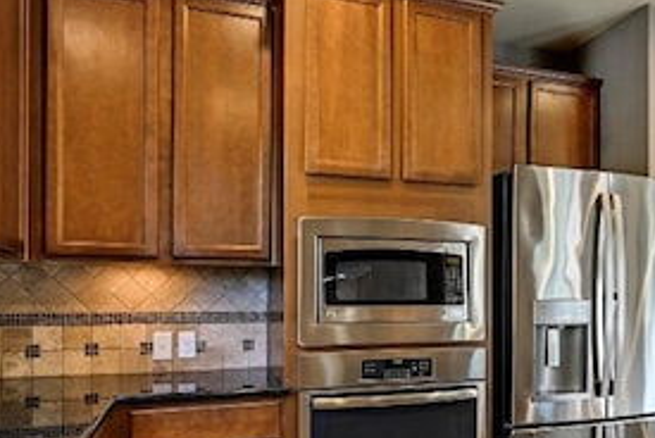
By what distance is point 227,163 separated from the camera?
2.89 meters

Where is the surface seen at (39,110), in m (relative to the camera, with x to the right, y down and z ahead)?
(-1.04, -0.38, 2.75)

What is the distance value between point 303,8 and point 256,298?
1302 mm

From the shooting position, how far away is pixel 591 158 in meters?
3.57

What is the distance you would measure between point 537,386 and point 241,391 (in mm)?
1249

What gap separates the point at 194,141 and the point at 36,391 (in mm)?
1129

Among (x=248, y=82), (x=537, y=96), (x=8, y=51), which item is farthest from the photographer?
(x=537, y=96)

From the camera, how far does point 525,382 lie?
8.94 feet

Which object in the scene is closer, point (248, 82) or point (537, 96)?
point (248, 82)

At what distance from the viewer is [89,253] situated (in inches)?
108

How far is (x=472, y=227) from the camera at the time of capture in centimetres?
276

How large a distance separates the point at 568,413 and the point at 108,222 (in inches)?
81.2

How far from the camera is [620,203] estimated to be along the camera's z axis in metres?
2.85

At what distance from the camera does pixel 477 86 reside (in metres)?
2.90

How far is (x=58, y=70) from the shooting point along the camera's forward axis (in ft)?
9.12

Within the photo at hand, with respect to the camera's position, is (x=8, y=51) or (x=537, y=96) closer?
(x=8, y=51)

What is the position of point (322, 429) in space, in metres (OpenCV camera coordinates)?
(-0.01, 0.82, 2.52)

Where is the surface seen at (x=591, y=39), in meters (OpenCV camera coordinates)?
(1.53, -1.03, 3.74)

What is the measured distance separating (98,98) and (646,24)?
8.54 feet

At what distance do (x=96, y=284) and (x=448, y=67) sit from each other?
5.85ft

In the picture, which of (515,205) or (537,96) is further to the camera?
(537,96)

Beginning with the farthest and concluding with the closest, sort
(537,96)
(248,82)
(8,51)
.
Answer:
(537,96)
(248,82)
(8,51)

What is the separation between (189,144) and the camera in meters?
2.87
